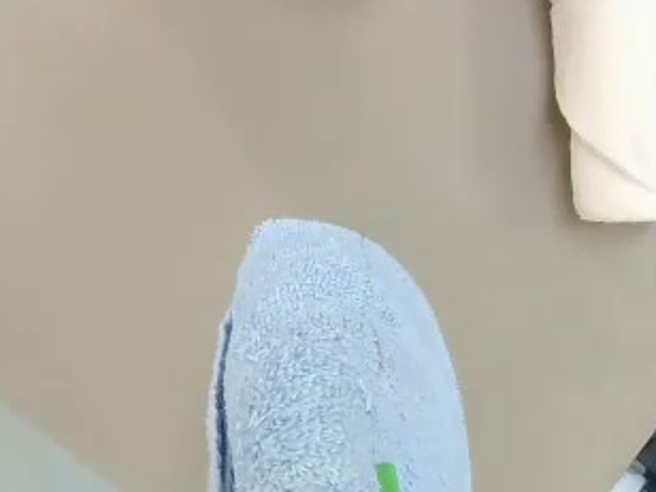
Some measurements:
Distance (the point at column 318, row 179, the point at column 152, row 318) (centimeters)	15.6
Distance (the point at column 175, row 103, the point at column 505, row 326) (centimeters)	28.1
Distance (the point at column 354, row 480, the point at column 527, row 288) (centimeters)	42.3
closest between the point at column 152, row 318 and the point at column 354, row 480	point at column 354, row 480
